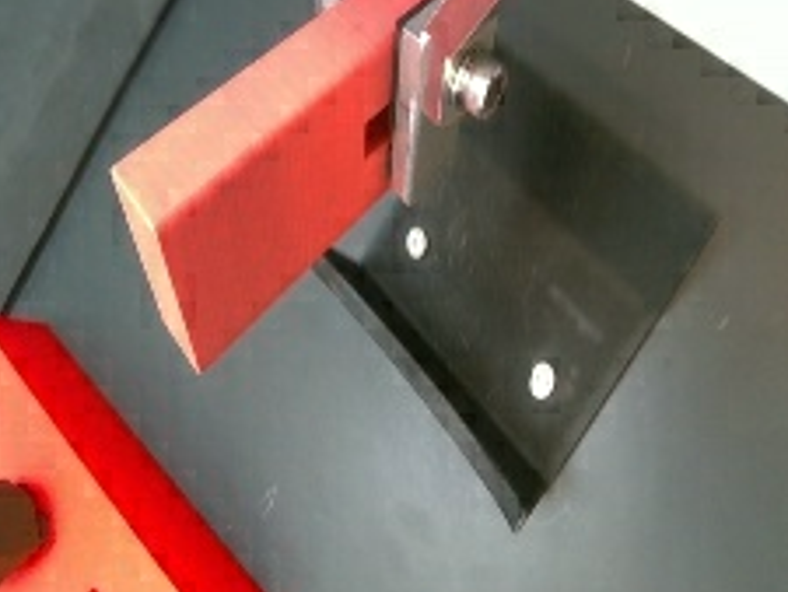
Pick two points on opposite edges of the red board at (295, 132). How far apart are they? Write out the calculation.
True span ≈ 4.4 cm
Opposite edges: (240, 77), (369, 206)
Span in pixels = √((369 − 240)² + (206 − 77)²) = 182 px
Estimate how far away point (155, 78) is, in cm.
37.8
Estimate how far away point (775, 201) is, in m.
0.220
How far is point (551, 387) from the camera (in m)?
0.233
